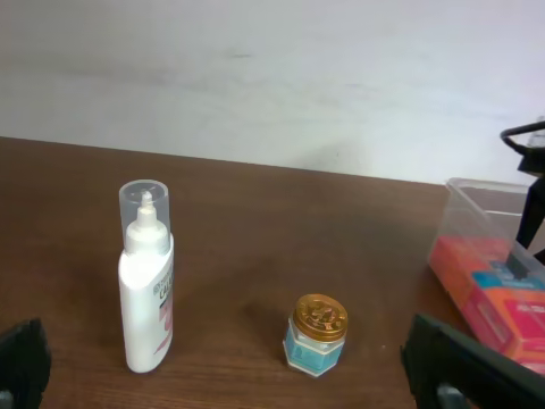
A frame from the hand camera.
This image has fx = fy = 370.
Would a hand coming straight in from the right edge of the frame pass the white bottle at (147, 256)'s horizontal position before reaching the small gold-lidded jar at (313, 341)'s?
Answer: No.
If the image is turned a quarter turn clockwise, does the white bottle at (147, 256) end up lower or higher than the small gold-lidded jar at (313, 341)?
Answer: Higher.
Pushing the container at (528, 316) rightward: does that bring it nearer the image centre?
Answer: No.
